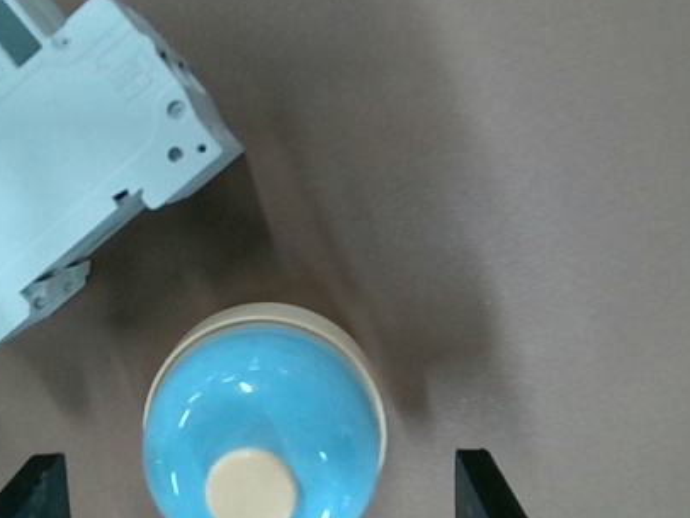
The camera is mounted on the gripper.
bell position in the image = (264, 435)
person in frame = No.
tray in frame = No.
